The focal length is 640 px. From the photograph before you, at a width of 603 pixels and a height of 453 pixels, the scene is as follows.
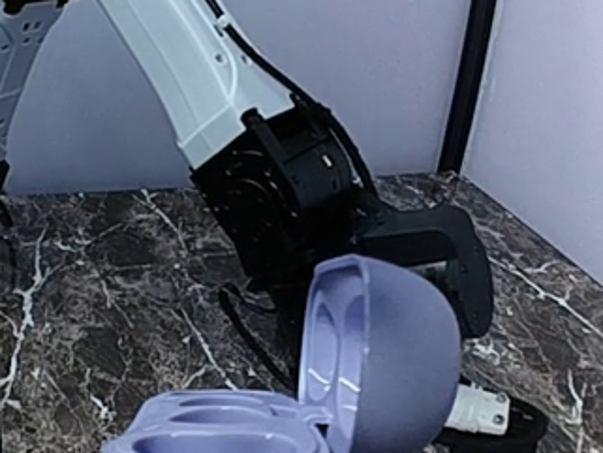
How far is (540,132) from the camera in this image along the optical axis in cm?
90.8

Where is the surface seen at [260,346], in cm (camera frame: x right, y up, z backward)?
(-3.7, -11.2, -59.6)

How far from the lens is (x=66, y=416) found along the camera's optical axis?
1.564 feet

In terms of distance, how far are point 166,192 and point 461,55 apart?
1.752 ft

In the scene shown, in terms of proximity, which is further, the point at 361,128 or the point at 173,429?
the point at 361,128

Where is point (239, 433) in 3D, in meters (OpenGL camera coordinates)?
(-0.007, -0.026, -0.079)

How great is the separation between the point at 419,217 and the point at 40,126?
1.971ft

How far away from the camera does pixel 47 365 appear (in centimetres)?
52.1

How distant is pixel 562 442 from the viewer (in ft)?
1.75

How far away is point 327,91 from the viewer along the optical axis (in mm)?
942

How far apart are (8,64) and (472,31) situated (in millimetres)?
764

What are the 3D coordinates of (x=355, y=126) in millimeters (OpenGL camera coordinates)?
(86, 154, -996)

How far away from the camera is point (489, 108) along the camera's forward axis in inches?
39.77

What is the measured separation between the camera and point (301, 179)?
0.34 metres

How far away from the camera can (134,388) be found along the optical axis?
520mm

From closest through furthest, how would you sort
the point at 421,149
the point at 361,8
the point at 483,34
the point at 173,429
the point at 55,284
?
1. the point at 173,429
2. the point at 55,284
3. the point at 361,8
4. the point at 483,34
5. the point at 421,149

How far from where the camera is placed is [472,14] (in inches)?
38.40

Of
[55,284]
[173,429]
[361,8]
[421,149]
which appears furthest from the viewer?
[421,149]

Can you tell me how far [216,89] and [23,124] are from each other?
0.53m

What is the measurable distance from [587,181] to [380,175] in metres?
0.36

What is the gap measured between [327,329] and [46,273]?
59.8cm

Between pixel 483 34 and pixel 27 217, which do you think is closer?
pixel 27 217

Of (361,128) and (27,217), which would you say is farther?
(361,128)
